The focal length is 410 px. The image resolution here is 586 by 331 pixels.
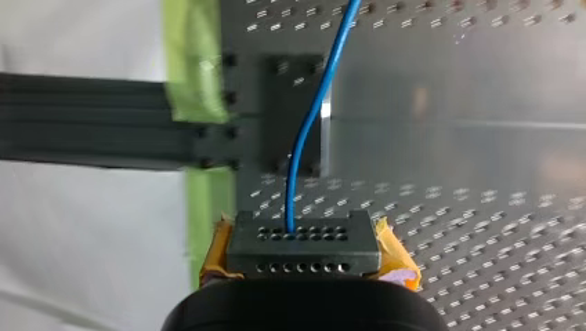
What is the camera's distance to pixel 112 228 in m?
0.44

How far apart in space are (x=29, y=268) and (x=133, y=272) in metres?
0.15

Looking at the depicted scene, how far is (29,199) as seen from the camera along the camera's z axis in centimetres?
46.6

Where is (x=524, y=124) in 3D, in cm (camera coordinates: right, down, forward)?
(16.4, -3.8, 29.9)

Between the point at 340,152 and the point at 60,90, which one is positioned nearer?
the point at 340,152

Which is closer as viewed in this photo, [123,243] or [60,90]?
[60,90]

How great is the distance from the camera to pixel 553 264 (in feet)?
1.05

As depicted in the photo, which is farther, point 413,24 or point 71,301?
point 71,301

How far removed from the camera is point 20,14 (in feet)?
1.29

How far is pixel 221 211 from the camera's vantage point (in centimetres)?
39.3

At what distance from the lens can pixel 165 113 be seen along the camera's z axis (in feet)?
1.27

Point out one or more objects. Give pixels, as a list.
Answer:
- blue cable (306, 126)

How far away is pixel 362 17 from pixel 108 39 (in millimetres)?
225

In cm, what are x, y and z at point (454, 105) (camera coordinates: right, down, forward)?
(11.7, -5.3, 30.8)

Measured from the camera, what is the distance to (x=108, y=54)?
0.38m

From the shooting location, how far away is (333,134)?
0.34 metres

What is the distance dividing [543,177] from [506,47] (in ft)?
0.32

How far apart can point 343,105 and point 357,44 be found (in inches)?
1.84
